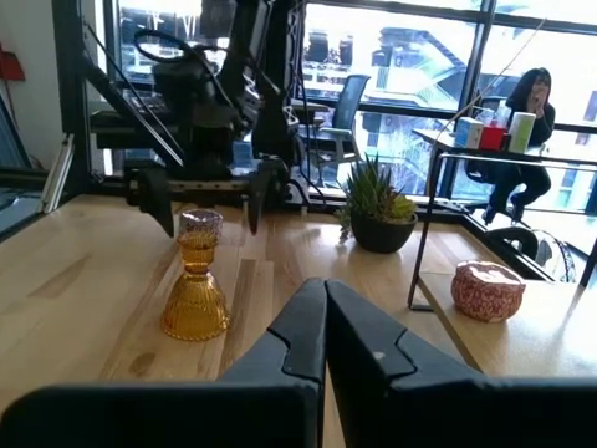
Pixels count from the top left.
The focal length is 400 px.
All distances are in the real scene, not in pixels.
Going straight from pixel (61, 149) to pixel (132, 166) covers 0.36 m.
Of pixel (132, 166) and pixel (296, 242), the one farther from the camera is pixel (296, 242).
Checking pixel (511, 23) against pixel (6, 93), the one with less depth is pixel (6, 93).
